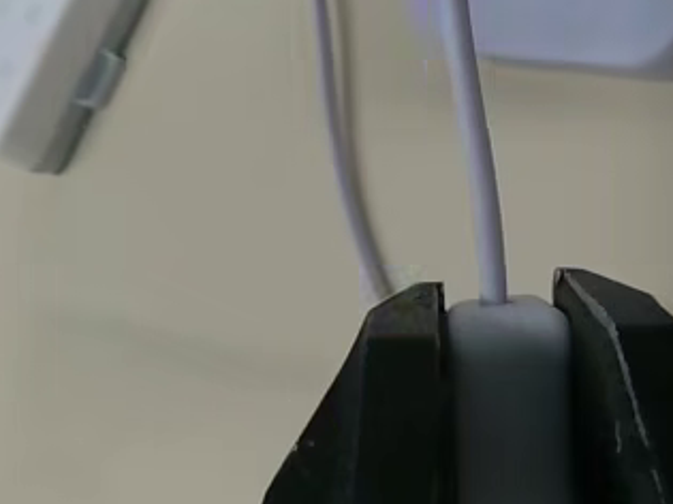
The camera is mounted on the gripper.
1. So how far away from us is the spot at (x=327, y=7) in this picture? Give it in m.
Around 0.25 metres.
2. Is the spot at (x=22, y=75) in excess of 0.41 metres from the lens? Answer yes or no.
no
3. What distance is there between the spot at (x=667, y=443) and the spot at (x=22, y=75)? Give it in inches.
Estimated: 12 inches.
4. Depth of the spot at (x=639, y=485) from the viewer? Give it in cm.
Depth: 6 centimetres.
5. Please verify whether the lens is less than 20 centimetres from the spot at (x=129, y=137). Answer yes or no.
no
